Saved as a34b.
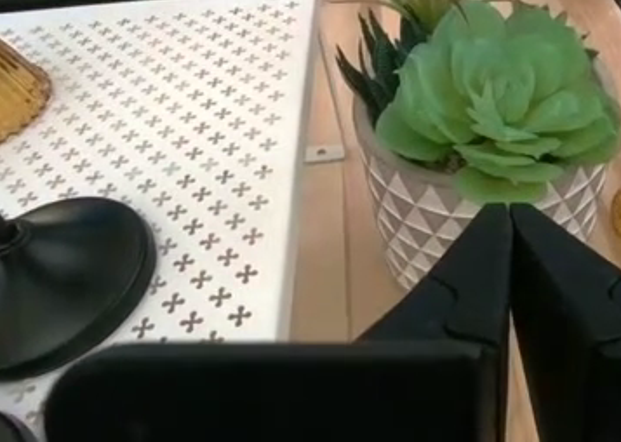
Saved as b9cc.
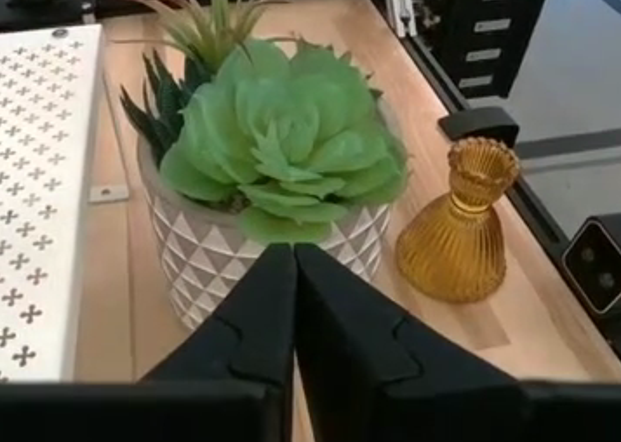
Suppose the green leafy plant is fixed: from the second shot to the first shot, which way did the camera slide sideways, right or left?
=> left
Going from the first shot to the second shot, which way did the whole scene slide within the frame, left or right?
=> left
